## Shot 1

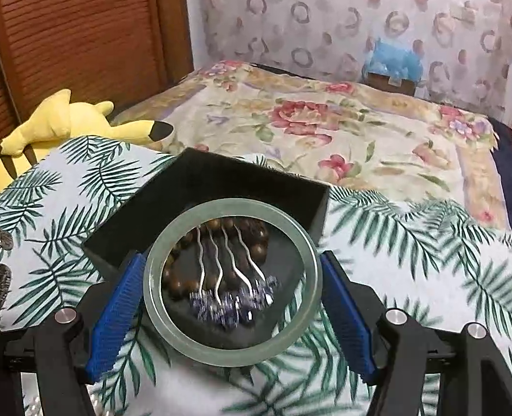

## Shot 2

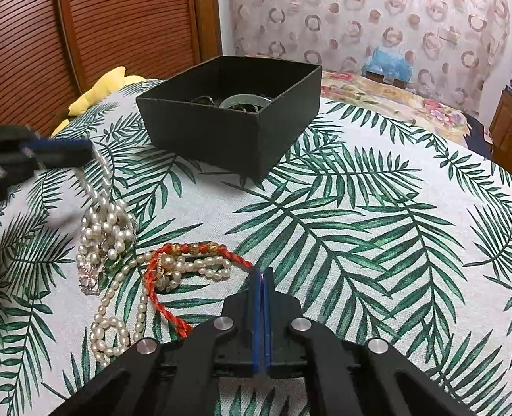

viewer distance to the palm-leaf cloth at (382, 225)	14.9 cm
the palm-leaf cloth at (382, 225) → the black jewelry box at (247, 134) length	10.8 cm
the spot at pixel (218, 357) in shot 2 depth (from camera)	6.4 cm
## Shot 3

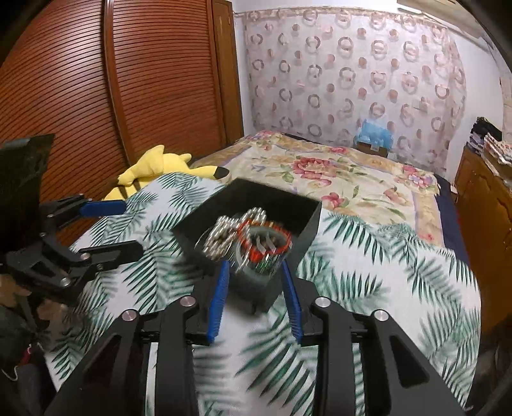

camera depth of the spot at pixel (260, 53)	160.0 cm
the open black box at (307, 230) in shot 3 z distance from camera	20.4 cm
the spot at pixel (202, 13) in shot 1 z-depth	190.4 cm
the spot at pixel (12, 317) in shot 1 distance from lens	18.4 cm
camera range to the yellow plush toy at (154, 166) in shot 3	63.6 cm
